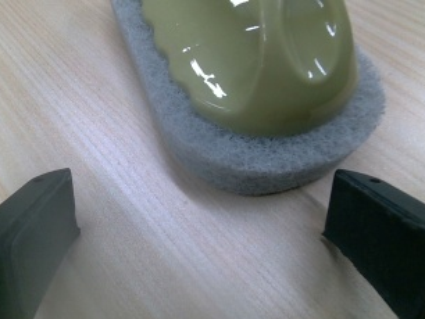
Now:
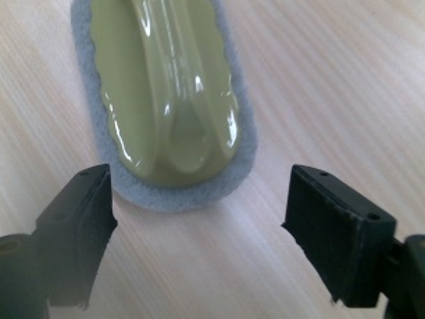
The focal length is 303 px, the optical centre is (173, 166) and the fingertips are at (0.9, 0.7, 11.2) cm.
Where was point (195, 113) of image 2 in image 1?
out of view
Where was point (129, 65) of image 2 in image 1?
out of view
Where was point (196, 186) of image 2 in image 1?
[314, 130]
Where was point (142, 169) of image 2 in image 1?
[232, 108]
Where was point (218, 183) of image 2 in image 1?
[346, 123]
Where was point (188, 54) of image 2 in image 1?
out of view
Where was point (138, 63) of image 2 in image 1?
out of view
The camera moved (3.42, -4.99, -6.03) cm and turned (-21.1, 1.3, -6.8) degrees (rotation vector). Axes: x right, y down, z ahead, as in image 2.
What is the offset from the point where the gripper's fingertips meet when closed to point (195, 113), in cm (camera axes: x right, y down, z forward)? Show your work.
Same point in image 1: out of view, so can't triangulate
Estimated depth ≈ 12.5 cm
Right of the camera = (x - centre x) * depth / focal length = (195 - 173) * 12.5 / 303 = 0.9 cm
Down from the camera = (y - centre y) * depth / focal length = (113 - 166) * 12.5 / 303 = -2.2 cm
From the fingertips = (right, down, depth) - fingertips = (0.9, -2.2, 12.5) - (0.9, 0.7, 11.2) = (0.0, -2.9, 1.3) cm
Would the fingertips close on that exact spot? no
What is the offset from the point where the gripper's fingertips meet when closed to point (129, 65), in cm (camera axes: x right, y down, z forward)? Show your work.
Same point in image 1: out of view, so can't triangulate
Estimated depth ≈ 13.9 cm
Right of the camera = (x - centre x) * depth / focal length = (129 - 173) * 13.9 / 303 = -2.0 cm
Down from the camera = (y - centre y) * depth / focal length = (65 - 166) * 13.9 / 303 = -4.6 cm
From the fingertips = (right, down, depth) - fingertips = (-2.0, -4.6, 13.9) - (0.9, 0.7, 11.2) = (-2.9, -5.3, 2.7) cm
Would the fingertips close on that exact spot? no
